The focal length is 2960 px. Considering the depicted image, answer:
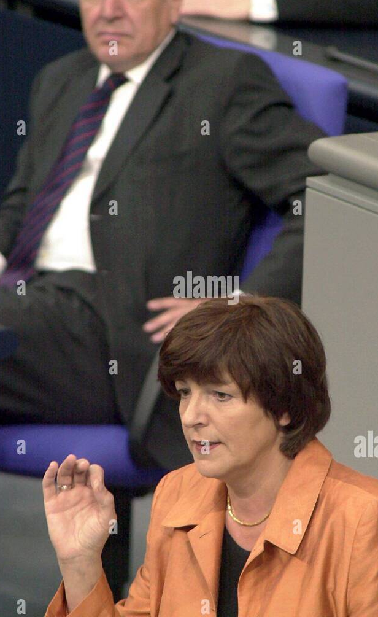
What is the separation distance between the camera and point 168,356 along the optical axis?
2.90 m

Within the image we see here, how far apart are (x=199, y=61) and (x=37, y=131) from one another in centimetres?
56

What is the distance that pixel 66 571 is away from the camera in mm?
2879

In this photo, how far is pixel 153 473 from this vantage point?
16.0 feet

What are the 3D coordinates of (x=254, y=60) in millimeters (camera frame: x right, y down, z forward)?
(116, -441, 5258)

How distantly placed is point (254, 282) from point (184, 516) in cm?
192

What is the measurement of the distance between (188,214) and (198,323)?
7.50 ft

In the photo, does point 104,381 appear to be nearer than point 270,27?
Yes

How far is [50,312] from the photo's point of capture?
207 inches

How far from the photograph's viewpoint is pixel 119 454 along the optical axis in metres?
4.86

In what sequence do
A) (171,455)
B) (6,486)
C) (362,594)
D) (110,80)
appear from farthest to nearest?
1. (6,486)
2. (110,80)
3. (171,455)
4. (362,594)

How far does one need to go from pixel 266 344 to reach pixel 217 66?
2.55 metres

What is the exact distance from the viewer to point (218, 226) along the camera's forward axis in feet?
16.9

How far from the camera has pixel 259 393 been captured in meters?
2.86

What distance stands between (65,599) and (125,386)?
212cm

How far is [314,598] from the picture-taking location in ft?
9.15

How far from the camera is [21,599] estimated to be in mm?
5684

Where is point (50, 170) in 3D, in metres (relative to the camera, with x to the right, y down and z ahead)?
(-0.27, -0.27, 5.73)

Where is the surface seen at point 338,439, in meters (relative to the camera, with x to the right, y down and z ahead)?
(0.18, 0.16, 3.63)

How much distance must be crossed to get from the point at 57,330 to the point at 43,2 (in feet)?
4.67

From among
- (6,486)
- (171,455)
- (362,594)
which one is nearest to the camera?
(362,594)

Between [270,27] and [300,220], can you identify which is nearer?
[300,220]
